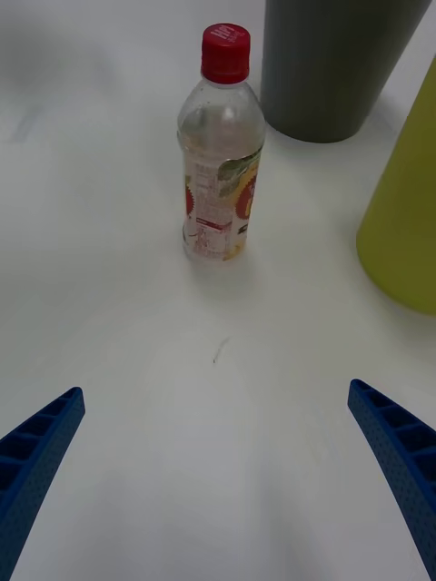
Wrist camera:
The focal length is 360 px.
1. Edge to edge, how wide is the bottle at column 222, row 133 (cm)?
6.1 cm
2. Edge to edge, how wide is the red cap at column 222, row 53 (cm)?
2.9 cm
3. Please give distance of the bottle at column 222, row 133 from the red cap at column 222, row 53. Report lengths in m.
0.049 m
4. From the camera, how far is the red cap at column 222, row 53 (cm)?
21.3 cm
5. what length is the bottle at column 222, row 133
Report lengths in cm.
20.1 cm
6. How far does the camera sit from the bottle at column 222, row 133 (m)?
0.249 m
